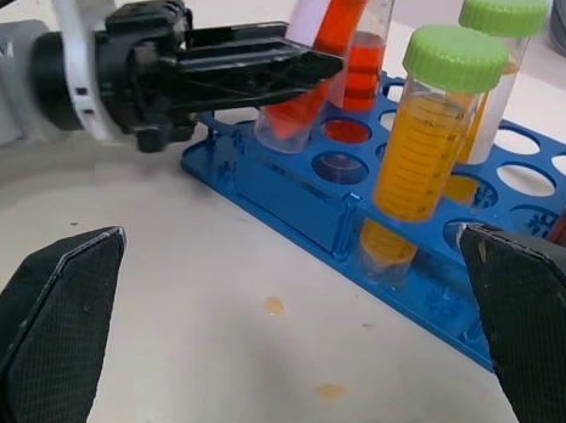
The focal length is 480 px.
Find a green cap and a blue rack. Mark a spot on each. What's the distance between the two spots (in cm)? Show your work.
Green cap: pixel (452, 58), depth ~ 16.3 cm
Blue rack: pixel (287, 190), depth ~ 24.1 cm
Gap in the image plane ~ 6.4 cm
Depth gap = 24.1 - 16.3 = 7.8 cm
Distance = sqrt(gap in the image plane**2 + depth gap**2) = sqrt(6.4**2 + 7.8**2) = 10.1 cm
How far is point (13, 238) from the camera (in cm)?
24.1
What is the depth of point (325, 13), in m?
0.200
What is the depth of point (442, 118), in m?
0.178
